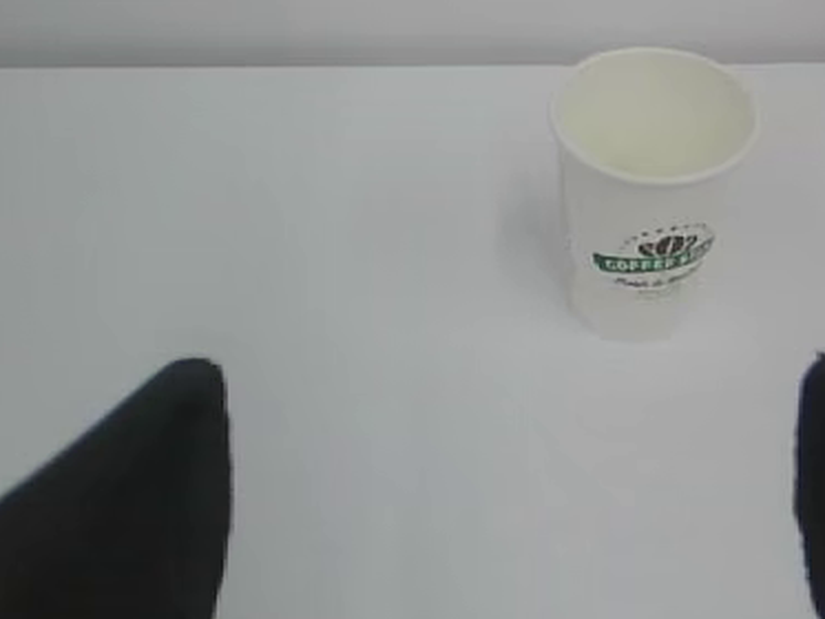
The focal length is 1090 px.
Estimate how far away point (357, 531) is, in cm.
44.4
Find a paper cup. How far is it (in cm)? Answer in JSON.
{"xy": [653, 189], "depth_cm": 43.4}
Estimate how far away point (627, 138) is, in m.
0.522
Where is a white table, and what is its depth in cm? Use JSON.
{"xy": [228, 233], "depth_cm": 57.3}
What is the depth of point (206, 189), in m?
0.599
